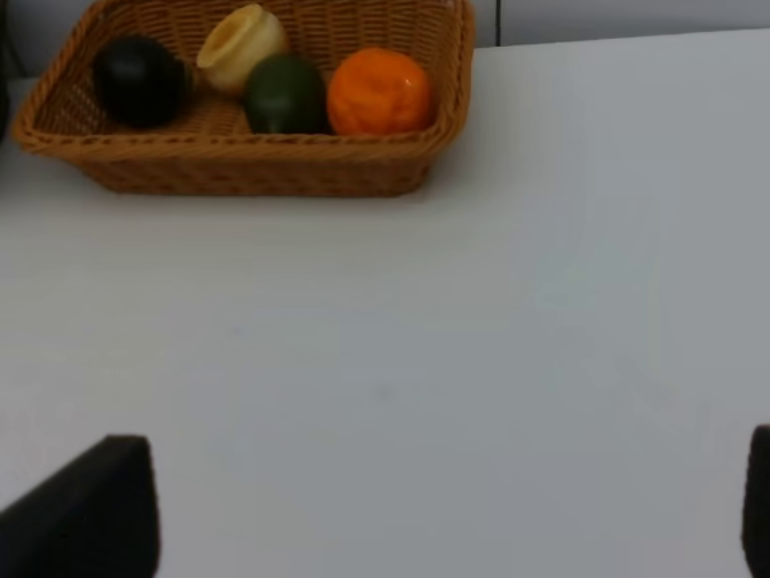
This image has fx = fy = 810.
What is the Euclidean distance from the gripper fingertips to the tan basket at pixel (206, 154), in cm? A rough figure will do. Distance is 42 cm.
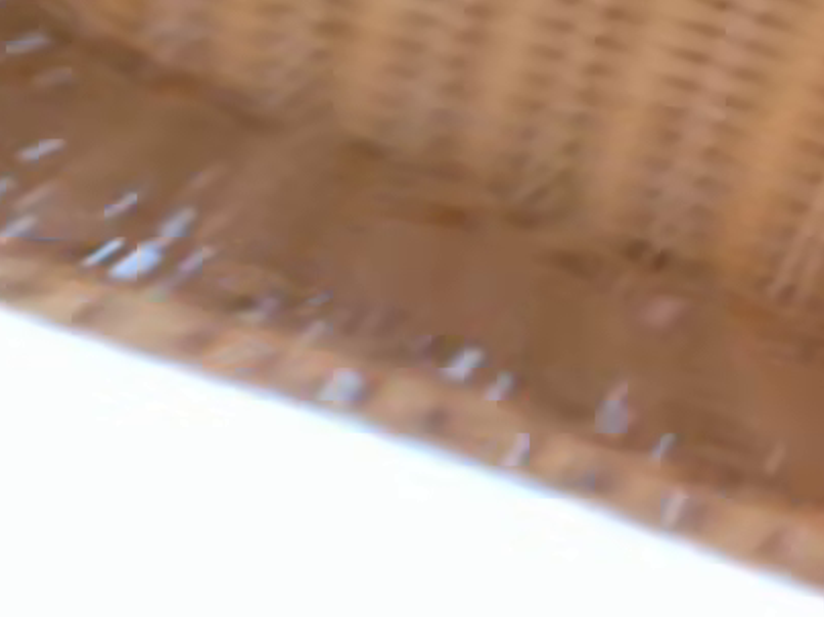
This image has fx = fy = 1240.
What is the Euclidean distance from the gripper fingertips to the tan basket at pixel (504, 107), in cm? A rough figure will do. Distance is 14 cm.
